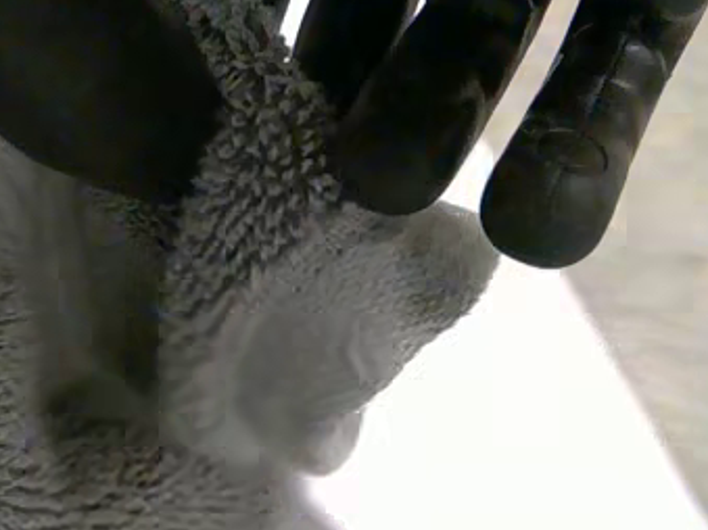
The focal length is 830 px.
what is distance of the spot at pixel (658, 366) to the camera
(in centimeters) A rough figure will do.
It's roughly 69 centimeters from the lens.
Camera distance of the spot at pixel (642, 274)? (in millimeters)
Maybe 723 millimeters.
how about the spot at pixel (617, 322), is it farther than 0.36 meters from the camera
yes
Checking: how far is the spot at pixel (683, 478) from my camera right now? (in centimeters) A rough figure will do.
About 66 centimeters.
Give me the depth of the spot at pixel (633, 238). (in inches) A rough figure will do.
The depth is 29 inches.
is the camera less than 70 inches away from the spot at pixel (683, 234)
yes
